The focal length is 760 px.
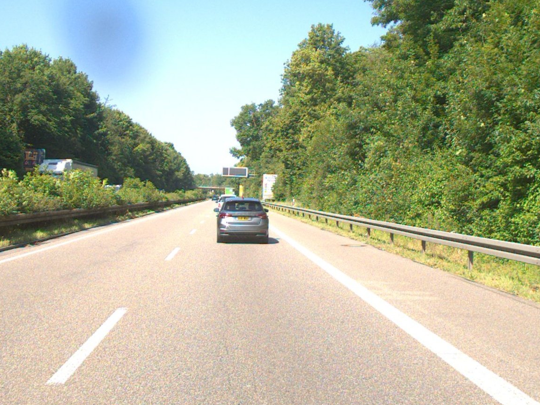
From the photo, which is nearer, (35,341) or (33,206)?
(35,341)

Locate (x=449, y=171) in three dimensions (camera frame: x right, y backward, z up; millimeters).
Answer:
(5947, -25329, 1002)

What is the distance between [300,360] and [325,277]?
7.30m

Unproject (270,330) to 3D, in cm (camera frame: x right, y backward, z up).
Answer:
(1, -864, -139)

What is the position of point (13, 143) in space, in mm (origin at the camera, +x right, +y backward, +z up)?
(-26290, -76550, 5753)

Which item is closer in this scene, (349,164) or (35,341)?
(35,341)

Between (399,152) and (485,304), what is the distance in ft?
80.9

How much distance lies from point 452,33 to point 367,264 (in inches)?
1196

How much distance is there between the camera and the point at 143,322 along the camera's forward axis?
9.06 m

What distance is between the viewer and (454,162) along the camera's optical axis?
26.1 metres

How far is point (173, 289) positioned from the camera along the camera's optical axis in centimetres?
1219

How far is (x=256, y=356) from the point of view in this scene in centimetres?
717

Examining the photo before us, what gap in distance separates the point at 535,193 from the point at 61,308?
40.8ft

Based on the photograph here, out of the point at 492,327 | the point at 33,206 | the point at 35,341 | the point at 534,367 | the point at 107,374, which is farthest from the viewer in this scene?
the point at 33,206

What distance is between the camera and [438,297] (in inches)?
462

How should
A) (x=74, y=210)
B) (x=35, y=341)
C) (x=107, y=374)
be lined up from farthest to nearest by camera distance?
(x=74, y=210), (x=35, y=341), (x=107, y=374)

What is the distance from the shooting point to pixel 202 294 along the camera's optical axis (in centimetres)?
1163

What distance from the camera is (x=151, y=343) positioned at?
7701 millimetres

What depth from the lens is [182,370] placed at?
6575mm

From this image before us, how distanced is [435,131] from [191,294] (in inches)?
1065

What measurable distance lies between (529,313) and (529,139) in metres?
9.04

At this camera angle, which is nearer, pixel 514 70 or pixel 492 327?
pixel 492 327

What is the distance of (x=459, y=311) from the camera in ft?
33.9
